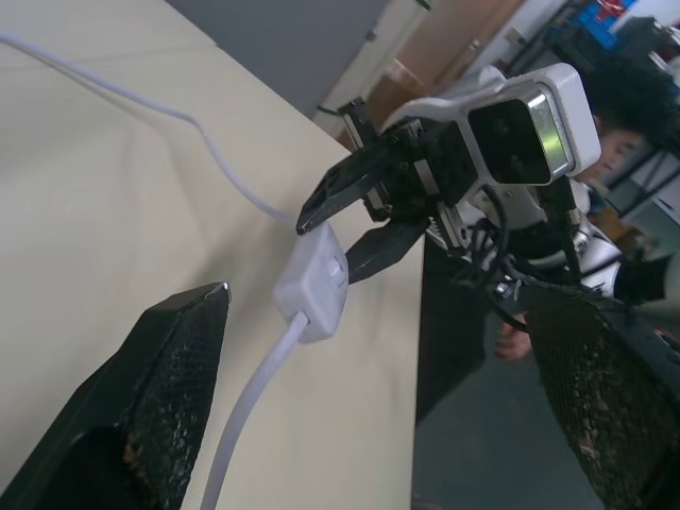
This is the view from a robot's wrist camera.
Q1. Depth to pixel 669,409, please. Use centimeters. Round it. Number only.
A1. 6

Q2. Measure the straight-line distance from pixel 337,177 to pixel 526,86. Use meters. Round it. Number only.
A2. 0.09

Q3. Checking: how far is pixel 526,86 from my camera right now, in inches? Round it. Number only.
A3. 7

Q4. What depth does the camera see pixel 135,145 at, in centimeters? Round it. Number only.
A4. 33

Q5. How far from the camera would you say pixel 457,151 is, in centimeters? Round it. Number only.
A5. 21

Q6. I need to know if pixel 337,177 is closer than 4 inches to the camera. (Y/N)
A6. N

